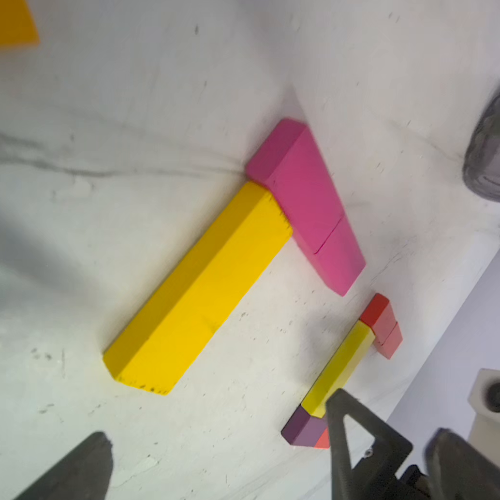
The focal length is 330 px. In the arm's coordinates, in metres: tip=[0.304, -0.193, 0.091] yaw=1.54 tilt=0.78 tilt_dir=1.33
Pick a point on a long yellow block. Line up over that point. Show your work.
Long yellow block: at (197, 287)
Spot straight below the gripper: (173, 335)
Offset right in the picture: about 0.014 m
Offset up in the picture: about 0.015 m
Picture right, in the arm's axes = (cos(yaw), sin(yaw)) = (cos(1.54), sin(1.54)) = (0.031, 1.000)
Picture up, in the arm's axes = (-sin(yaw), cos(yaw)) = (-1.000, 0.031)
Move = offset right * picture right + offset up * picture up = 0.014 * (0.031, 1.000) + 0.015 * (-1.000, 0.031) = (-0.015, 0.014) m
New position = tip + move = (0.304, -0.193) + (-0.015, 0.014) = (0.289, -0.179) m
Length of the move = sqrt((-0.015)^2 + 0.014^2) = 0.021 m
Lined up already (within 0.02 m)? 0.021 >= 0.02, so no
